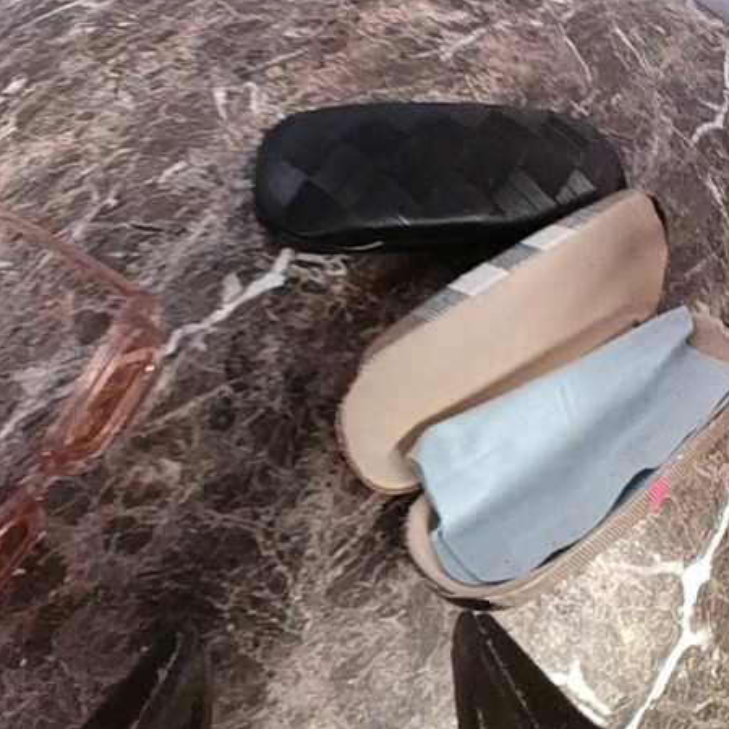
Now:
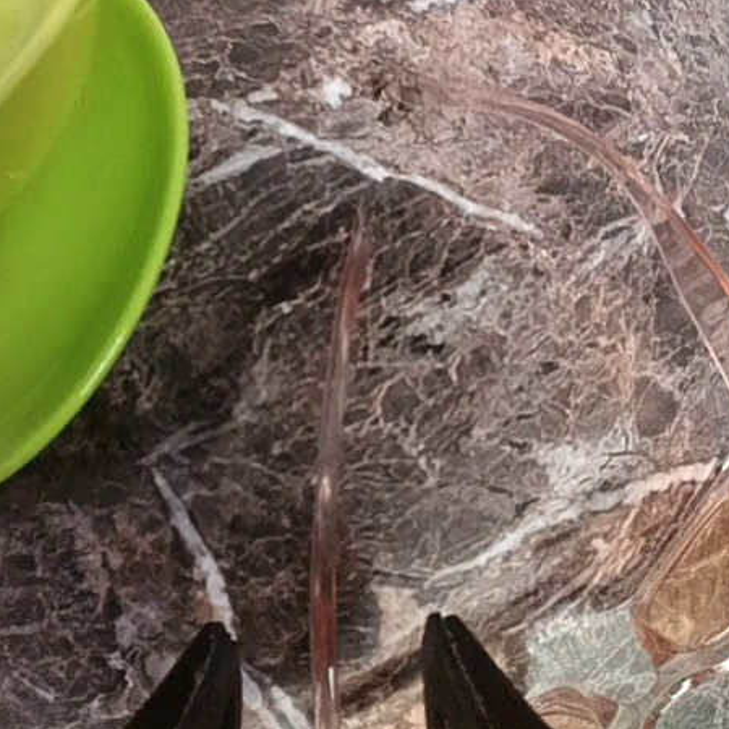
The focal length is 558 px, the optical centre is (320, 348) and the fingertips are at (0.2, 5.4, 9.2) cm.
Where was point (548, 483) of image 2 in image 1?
[23, 391]
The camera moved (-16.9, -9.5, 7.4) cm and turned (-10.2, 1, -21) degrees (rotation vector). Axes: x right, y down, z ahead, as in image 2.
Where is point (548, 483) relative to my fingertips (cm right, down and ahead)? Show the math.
In image 1: (23, 391)
Lens distortion: too large to triangulate
Estimated depth ≈ 12.3 cm
Right of the camera ≈ 5.4 cm
Down from the camera ≈ 3.2 cm
From the fingertips = (right, down, depth) - fingertips = (5.4, 3.2, 12.3) - (0.2, 5.4, 9.2) = (5.2, -2.2, 3.1) cm
If I closed now, would that point be between the fingertips? no
